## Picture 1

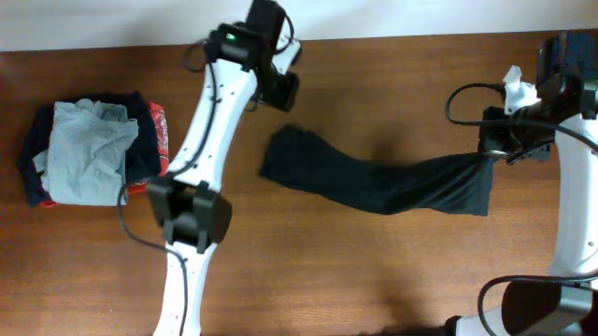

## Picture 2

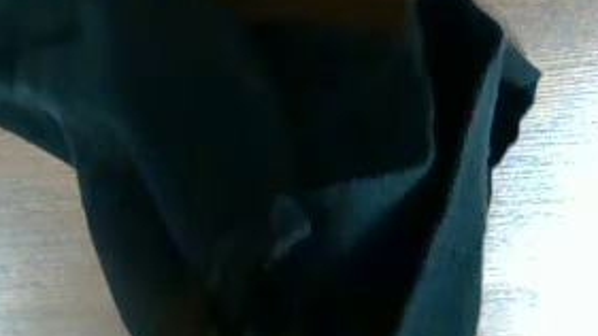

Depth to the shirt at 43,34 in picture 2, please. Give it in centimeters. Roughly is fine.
31 cm
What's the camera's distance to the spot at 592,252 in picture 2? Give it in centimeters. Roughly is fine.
36 cm
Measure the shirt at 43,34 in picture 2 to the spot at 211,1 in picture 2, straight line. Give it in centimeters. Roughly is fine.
8 cm
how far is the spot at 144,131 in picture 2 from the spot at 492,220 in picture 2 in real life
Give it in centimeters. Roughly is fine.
18 cm
